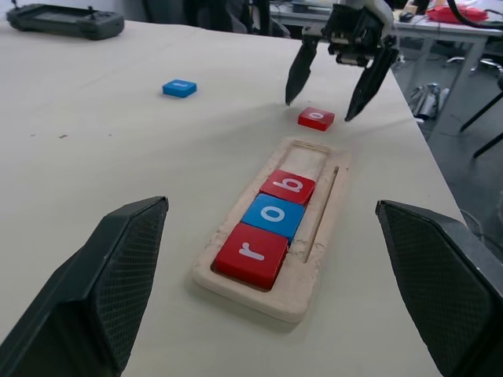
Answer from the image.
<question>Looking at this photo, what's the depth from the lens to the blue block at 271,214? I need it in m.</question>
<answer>Roughly 0.202 m.</answer>
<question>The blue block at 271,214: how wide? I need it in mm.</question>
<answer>I'd say 35 mm.</answer>
